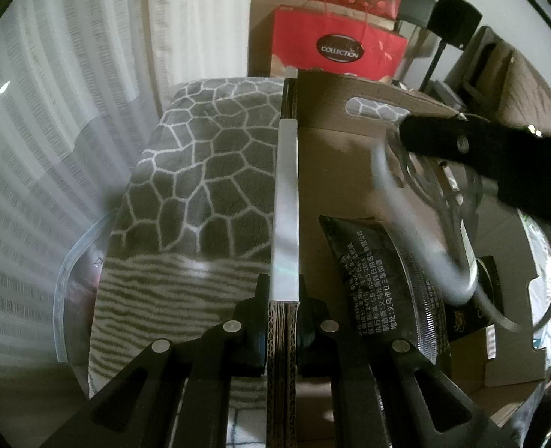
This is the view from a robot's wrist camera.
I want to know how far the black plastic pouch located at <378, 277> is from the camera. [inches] 3.8 inches
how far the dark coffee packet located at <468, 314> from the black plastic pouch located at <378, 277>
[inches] 3.0 inches
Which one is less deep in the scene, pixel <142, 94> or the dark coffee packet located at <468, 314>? the dark coffee packet located at <468, 314>
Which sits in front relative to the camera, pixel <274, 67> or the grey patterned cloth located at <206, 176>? the grey patterned cloth located at <206, 176>
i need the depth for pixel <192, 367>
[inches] 2.2 inches
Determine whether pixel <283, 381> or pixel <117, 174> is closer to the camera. pixel <283, 381>
